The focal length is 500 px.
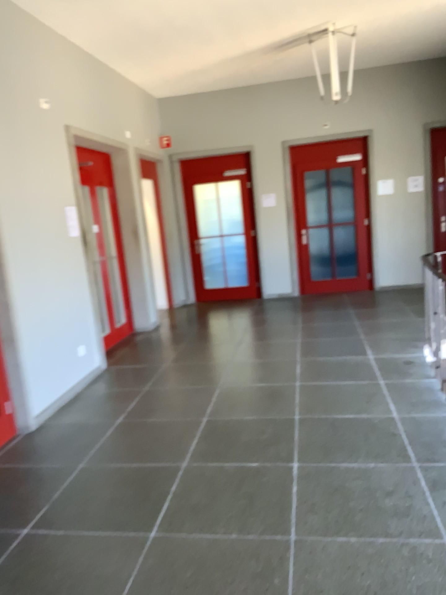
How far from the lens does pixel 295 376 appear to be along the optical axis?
4.43 metres

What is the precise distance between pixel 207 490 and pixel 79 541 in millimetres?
708

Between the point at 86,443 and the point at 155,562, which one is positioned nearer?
the point at 155,562

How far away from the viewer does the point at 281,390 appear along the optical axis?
4.15m

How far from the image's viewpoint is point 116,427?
12.2ft

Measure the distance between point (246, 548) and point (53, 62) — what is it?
452 cm

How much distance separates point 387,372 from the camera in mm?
4320

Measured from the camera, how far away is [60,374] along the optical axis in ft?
14.4

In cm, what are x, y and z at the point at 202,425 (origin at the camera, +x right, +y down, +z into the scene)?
(-14, 97, 362)

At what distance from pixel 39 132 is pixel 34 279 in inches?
51.2

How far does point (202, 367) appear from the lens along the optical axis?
16.3 feet

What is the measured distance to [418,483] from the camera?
2.68 metres

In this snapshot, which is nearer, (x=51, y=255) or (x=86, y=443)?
(x=86, y=443)

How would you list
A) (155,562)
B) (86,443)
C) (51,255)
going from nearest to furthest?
1. (155,562)
2. (86,443)
3. (51,255)

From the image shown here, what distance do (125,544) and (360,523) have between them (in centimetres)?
113

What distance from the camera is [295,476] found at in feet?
9.30

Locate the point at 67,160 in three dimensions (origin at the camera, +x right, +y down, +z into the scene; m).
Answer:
(-1.52, -1.28, 4.92)

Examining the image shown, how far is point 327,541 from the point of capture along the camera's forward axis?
2.28 metres

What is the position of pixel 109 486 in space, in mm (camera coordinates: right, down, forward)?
(-659, 1137, 2924)

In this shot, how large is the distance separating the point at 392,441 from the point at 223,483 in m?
1.12

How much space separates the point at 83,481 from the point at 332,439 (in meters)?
1.57

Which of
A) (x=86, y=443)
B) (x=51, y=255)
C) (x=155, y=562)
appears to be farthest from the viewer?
(x=51, y=255)
